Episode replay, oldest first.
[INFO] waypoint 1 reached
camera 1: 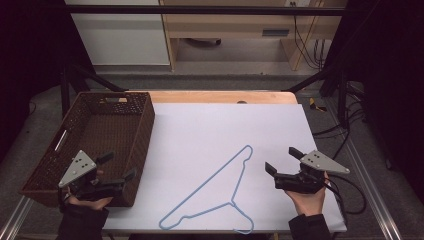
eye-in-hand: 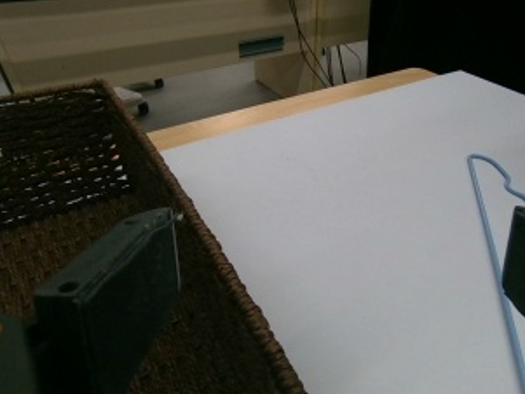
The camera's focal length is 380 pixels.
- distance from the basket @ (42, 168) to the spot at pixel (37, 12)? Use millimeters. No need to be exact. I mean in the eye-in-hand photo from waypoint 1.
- 1095 mm
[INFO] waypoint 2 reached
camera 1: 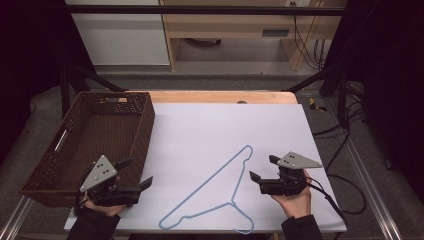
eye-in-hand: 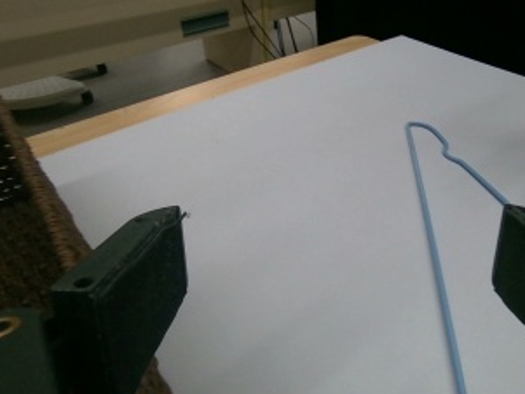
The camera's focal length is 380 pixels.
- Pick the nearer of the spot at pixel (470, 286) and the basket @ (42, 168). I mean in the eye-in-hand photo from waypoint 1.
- the spot at pixel (470, 286)
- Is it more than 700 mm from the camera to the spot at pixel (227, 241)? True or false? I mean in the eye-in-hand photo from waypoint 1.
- false
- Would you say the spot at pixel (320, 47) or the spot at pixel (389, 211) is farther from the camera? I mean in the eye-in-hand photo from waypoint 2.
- the spot at pixel (320, 47)
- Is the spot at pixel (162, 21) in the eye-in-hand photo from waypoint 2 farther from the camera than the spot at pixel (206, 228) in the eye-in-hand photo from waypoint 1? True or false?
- true
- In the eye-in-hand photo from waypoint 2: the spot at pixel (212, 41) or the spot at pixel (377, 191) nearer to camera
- the spot at pixel (377, 191)
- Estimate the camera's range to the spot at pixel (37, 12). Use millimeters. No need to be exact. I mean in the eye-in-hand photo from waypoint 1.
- 1201 mm
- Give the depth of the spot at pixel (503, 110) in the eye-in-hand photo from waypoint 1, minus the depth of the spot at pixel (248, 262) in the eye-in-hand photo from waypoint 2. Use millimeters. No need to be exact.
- 244 mm
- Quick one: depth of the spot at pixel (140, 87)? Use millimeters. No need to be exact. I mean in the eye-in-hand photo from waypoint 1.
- 2115 mm
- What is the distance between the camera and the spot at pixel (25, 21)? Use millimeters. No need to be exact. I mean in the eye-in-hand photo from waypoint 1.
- 1198 mm
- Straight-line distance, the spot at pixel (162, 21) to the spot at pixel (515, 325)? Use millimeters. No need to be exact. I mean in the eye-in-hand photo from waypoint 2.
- 1497 mm
